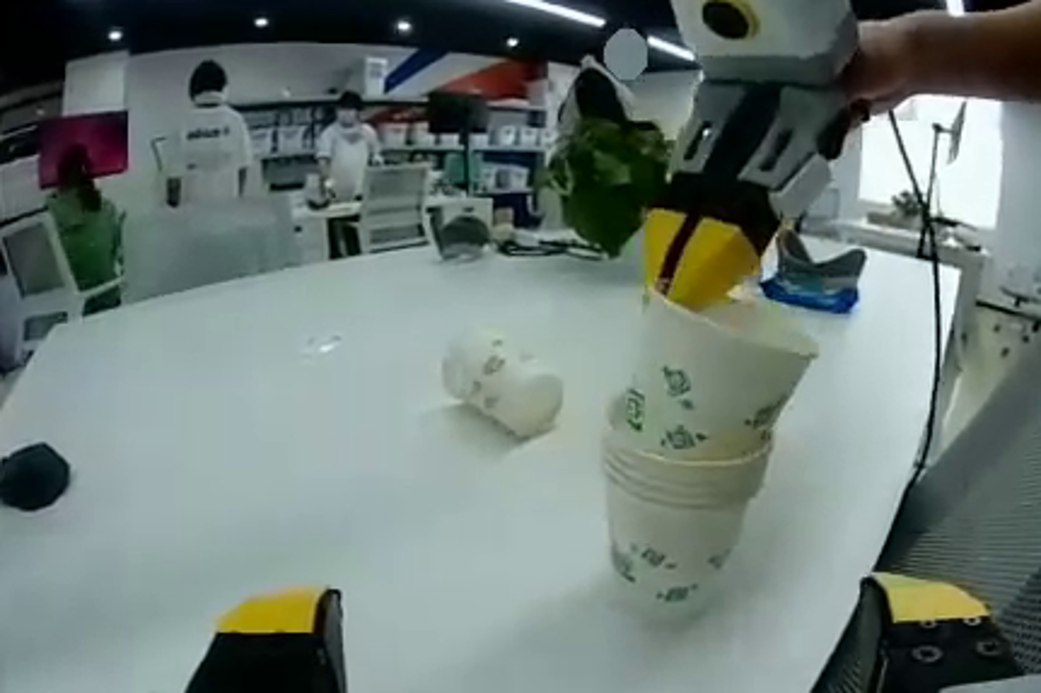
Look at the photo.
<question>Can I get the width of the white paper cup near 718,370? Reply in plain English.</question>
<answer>A grasp on the white paper cup near 718,370 requires a jaw opening of about 0.060 m.</answer>
